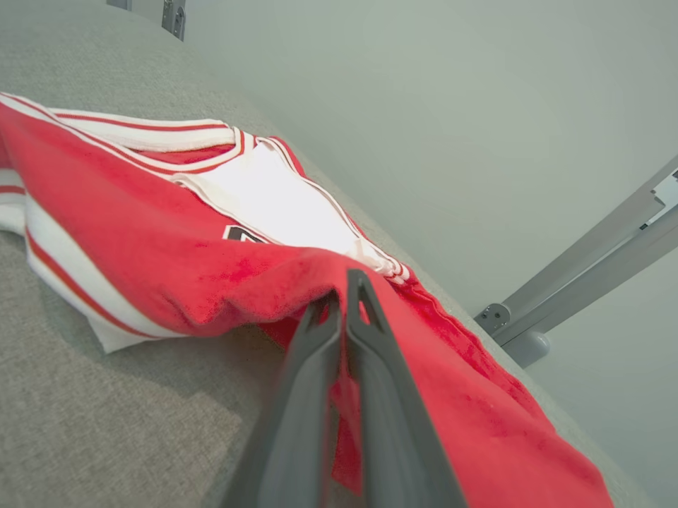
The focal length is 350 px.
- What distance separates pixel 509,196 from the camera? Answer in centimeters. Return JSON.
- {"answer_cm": 47.9}
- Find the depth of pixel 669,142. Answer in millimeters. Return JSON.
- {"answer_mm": 361}
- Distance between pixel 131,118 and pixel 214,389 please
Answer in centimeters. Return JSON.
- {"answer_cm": 19.4}
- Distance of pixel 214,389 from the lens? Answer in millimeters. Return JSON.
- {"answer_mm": 148}
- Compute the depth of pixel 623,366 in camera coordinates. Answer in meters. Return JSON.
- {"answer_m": 0.457}
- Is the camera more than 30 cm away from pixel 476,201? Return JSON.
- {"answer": true}
